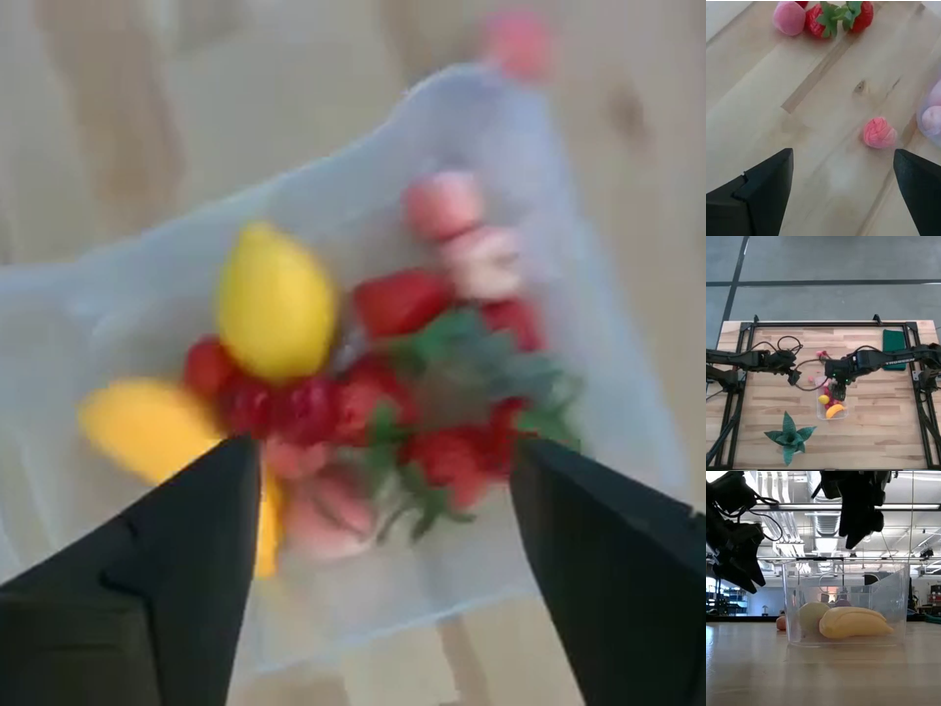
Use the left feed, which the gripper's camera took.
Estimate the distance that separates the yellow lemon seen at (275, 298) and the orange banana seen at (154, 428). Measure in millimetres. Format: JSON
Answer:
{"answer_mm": 65}
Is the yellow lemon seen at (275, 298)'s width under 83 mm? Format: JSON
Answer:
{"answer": true}
